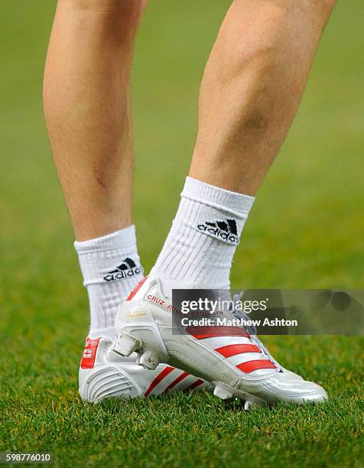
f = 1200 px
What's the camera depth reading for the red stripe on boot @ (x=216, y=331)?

1.5 meters.

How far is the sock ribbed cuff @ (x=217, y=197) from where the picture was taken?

1.5 meters.

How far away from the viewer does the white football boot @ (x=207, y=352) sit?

1.5 meters.

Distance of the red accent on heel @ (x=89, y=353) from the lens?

1.7 meters.

